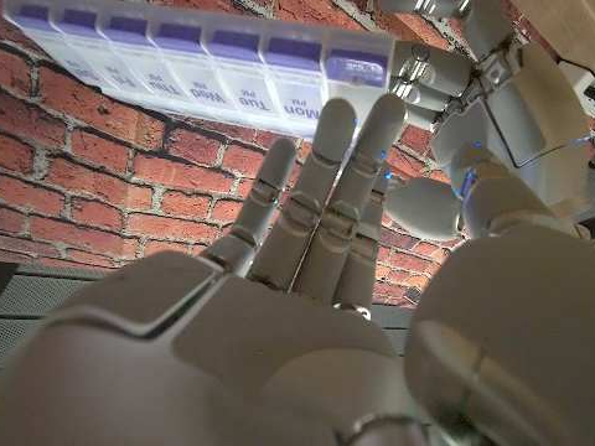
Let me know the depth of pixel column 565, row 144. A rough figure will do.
Approximately 14 centimeters.
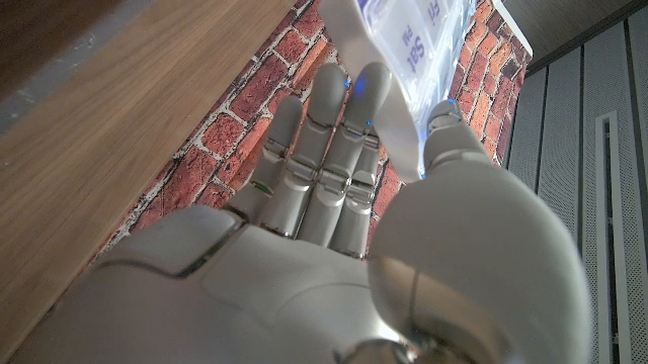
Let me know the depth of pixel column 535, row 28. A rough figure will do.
Approximately 171 centimeters.
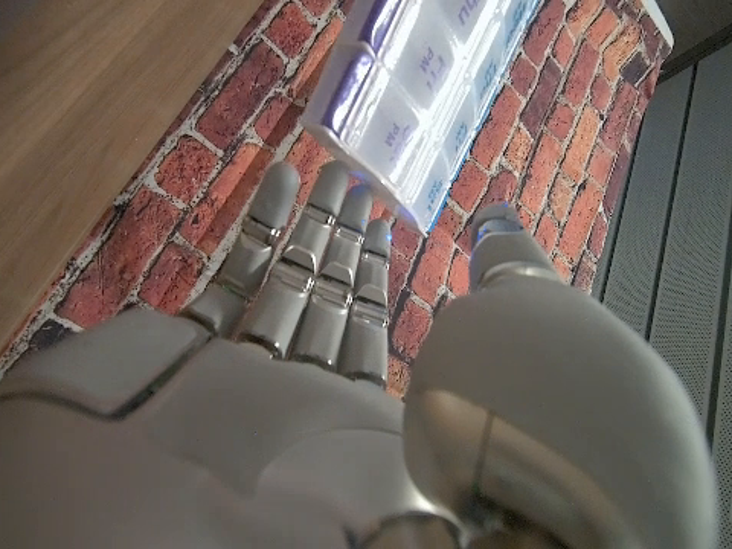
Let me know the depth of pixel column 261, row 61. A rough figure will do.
Approximately 54 centimeters.
